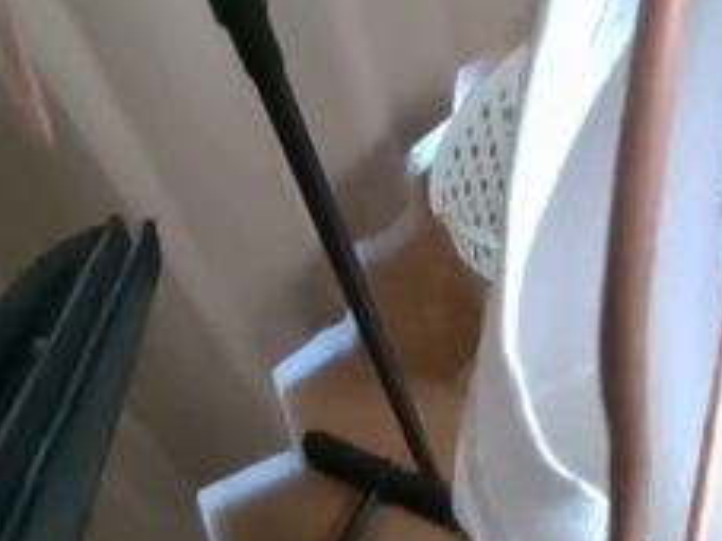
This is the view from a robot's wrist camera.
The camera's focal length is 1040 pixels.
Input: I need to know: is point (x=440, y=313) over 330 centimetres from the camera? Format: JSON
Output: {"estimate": false}
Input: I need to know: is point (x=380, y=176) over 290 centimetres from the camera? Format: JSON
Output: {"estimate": false}
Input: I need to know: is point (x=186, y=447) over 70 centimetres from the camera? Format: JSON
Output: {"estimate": true}
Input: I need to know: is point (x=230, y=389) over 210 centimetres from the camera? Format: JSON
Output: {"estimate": false}
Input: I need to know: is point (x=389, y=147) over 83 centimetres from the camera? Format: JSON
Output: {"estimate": true}
